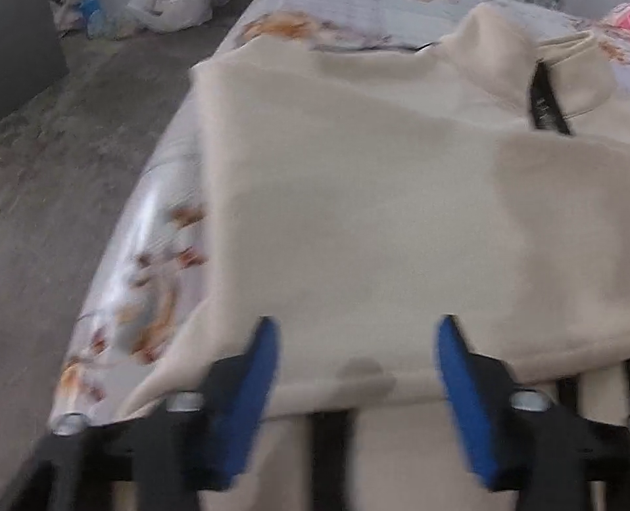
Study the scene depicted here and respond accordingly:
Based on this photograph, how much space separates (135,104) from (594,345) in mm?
1149

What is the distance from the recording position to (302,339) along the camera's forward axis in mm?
148

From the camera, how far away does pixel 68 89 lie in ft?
3.39

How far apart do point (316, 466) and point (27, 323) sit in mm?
771

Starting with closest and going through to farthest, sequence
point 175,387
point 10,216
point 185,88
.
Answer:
point 175,387, point 10,216, point 185,88

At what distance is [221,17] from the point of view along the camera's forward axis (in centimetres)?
129.9

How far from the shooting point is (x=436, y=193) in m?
0.20

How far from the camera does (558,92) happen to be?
276 mm

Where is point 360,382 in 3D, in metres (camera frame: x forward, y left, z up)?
(0.147, -0.016, -0.048)

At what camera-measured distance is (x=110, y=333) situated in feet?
0.54

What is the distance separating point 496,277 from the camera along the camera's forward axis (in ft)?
0.57

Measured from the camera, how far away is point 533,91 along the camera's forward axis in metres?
0.27

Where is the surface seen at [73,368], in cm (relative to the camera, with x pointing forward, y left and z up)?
(16.0, 11.4, -5.4)

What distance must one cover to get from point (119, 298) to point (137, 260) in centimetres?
2.1

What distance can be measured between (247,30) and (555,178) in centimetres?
28.5

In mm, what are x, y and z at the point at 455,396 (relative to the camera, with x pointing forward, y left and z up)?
(93, -34, -36)

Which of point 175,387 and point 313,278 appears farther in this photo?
point 313,278

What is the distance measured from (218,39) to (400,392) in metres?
1.36

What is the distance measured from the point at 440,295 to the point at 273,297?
0.07 meters

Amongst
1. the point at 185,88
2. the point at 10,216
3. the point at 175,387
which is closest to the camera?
the point at 175,387

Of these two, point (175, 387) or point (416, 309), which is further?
point (416, 309)

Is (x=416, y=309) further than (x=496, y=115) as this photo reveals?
No

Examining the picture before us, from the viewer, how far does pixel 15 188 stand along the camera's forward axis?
32.21 inches
